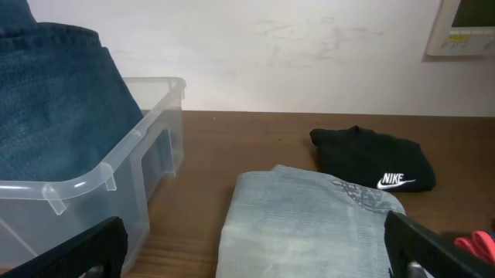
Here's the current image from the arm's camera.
Turning the camera which way, right or left, would fail to move the container @ (50, 209) toward the centre of the frame? Answer: right
If a spotlight crossed the photo starting at the right edge, would it light the container @ (50, 209) before or after lighting the centre? Answer: after
